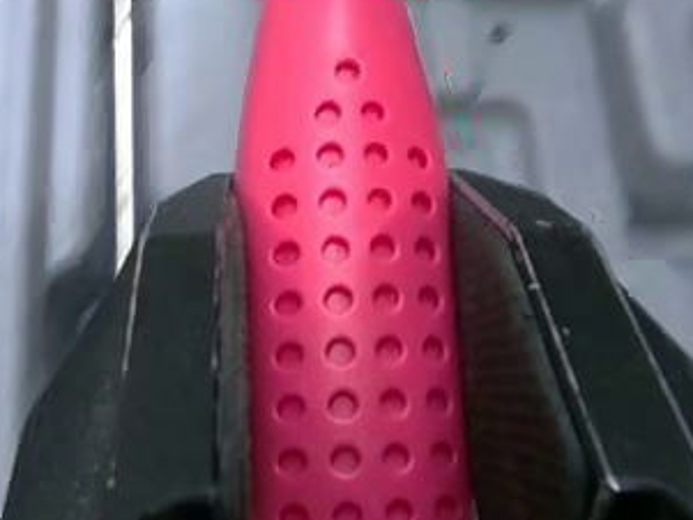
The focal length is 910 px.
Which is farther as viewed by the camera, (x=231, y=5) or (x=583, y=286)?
(x=231, y=5)

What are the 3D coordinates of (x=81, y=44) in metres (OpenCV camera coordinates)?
(-0.034, -0.027, 0.111)

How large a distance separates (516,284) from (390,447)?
0.02 meters

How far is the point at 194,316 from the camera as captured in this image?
0.220 ft

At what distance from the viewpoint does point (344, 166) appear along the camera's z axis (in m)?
0.09

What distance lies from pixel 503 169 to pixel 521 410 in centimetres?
6.4

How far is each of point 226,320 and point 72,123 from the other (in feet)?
0.17

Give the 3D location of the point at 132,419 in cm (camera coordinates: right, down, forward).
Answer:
(-1.5, 1.1, 6.1)

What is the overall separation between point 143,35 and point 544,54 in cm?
5.9

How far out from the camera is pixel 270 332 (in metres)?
0.09

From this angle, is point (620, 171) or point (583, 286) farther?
point (620, 171)

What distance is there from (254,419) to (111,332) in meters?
0.02

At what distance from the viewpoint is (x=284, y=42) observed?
0.10 meters

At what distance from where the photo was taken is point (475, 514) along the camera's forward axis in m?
0.08

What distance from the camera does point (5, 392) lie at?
0.318ft

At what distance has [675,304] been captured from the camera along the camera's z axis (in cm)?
13.0

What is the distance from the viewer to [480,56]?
0.13m

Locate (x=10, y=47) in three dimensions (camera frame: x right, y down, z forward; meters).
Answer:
(-0.041, -0.026, 0.105)

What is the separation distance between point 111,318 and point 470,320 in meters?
0.03

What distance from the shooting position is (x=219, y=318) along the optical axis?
0.07 meters

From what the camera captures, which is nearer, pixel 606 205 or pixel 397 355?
pixel 397 355
